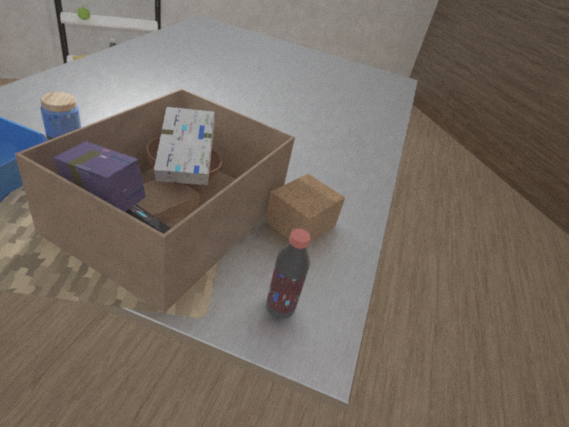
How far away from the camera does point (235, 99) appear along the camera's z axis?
1.338 m

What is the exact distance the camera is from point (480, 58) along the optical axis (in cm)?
296.9

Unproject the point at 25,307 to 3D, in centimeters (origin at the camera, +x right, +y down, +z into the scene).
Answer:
(-91.7, 33.3, 143.5)

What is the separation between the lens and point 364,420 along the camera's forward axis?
134.5cm

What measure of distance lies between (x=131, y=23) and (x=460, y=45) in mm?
2389

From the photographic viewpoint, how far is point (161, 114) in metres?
0.902

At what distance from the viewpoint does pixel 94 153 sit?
66.3 cm

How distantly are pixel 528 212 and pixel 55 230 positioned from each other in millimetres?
2707

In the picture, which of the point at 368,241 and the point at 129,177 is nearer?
the point at 129,177

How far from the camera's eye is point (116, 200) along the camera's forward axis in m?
0.637

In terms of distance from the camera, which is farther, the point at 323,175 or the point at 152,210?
the point at 323,175

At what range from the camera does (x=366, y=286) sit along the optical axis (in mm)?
794

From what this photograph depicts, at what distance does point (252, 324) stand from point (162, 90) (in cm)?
91.1

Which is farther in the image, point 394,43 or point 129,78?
point 394,43

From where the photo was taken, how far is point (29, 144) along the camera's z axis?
905mm

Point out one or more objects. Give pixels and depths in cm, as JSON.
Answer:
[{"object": "box", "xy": [304, 207], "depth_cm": 81.6}]

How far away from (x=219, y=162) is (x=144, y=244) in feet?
1.135

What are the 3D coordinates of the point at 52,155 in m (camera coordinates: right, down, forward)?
(-0.398, -0.100, 0.697)
